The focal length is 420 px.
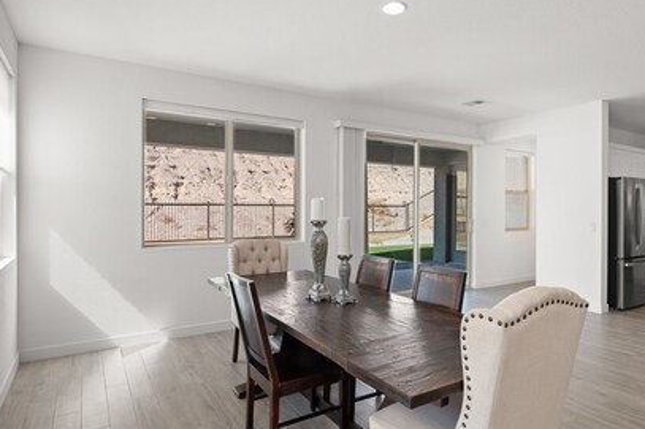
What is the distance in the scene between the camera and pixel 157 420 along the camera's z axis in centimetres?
260

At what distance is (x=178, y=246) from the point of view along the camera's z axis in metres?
4.25

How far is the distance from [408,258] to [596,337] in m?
2.64

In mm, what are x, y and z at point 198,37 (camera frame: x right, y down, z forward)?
(-963, -1398, 3326)

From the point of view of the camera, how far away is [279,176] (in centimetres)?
491

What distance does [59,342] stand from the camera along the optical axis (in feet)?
12.2

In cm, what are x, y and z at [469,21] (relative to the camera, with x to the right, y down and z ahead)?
(106, -138, 294)

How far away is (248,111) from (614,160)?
505cm

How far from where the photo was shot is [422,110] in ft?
18.7

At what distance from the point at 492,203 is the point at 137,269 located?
5.36 metres

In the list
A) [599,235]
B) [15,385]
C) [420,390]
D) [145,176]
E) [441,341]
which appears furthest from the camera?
[599,235]

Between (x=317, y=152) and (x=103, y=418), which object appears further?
(x=317, y=152)

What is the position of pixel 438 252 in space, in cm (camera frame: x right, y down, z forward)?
(190, 62, 676)

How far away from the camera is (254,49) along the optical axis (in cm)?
357

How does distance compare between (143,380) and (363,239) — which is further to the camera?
(363,239)

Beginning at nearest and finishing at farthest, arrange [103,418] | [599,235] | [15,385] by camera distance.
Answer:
1. [103,418]
2. [15,385]
3. [599,235]

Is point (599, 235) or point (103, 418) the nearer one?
point (103, 418)

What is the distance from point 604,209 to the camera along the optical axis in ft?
16.1

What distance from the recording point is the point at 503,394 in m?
1.23

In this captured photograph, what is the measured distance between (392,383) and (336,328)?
648mm

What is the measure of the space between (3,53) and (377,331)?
3.09 meters

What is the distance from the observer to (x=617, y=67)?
12.4ft

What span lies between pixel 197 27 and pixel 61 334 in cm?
282
